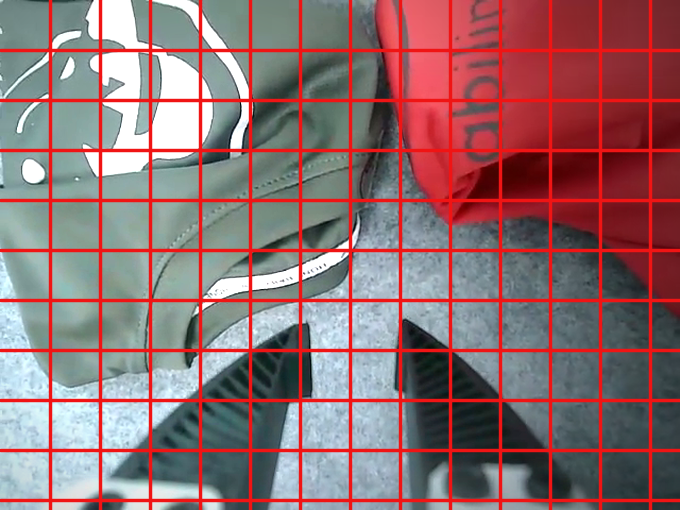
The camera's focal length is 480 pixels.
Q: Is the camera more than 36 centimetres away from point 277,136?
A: nope
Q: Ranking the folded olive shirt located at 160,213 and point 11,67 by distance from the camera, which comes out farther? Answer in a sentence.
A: Comparing the folded olive shirt located at 160,213 with point 11,67, the object at greater depth is point 11,67.
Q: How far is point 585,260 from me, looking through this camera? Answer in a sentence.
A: Point 585,260 has a depth from the camera of 20 centimetres.
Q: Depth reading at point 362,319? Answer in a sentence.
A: Point 362,319 is at a depth of 22 centimetres.
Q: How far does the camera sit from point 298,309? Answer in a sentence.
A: From where the picture was taken, point 298,309 is about 22 centimetres away.
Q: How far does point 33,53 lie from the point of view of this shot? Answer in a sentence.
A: The distance from the camera to point 33,53 is 21 centimetres.
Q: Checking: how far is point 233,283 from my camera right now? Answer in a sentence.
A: Point 233,283 sits 19 centimetres from the camera.
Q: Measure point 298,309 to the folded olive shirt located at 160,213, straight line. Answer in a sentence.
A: The vector from point 298,309 to the folded olive shirt located at 160,213 has a length of 7 centimetres.
